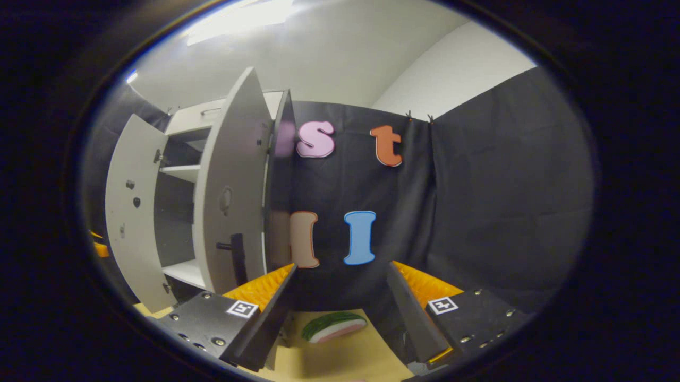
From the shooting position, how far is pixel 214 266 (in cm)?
17.0

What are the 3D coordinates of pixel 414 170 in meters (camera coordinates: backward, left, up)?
(-0.958, -0.450, 0.173)

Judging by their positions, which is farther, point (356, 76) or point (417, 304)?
point (356, 76)

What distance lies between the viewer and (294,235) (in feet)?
2.512

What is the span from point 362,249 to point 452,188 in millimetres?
661

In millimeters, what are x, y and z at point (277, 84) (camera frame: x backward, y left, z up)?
(-1643, 806, 1621)

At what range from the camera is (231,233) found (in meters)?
0.241

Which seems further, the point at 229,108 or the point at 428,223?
the point at 428,223

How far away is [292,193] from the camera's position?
2.592 feet

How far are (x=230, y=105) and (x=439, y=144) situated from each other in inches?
46.09

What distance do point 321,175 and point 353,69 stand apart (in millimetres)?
1735

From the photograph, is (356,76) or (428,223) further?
(356,76)

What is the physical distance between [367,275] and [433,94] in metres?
1.587

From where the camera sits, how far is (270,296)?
0.291 ft

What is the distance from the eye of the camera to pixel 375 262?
84.3 cm

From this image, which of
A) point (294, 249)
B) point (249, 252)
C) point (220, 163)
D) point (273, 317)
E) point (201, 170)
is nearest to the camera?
point (273, 317)

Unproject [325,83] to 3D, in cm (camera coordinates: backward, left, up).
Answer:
(-175.3, 19.2, 163.3)

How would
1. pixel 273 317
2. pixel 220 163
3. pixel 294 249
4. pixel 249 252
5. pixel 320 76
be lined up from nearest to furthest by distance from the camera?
pixel 273 317 → pixel 220 163 → pixel 249 252 → pixel 294 249 → pixel 320 76

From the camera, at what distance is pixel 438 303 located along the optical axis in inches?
2.61

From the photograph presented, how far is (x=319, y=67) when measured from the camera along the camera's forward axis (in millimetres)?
1445

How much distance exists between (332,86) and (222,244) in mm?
2361

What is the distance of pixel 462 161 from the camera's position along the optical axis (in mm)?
795

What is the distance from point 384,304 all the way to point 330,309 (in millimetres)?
336
